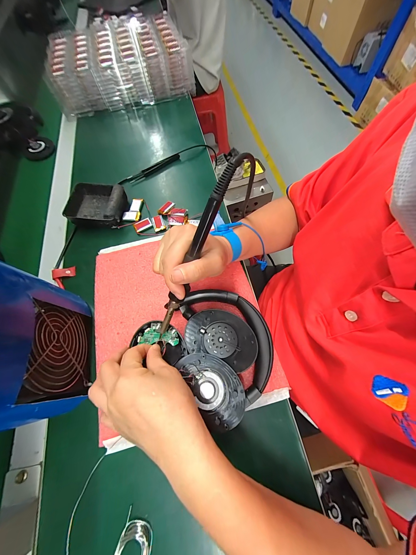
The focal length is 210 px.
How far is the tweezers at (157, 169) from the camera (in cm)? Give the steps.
Opposite edges: (130, 182), (180, 155)
Physical size across the line of sight ≈ 12.1 cm
Apparent size = √((180 - 130)² + (182 - 155)²) = 57 px
Depth = focal length × physical size / apparent size = 210 × 12.1 / 57 = 44.6 cm
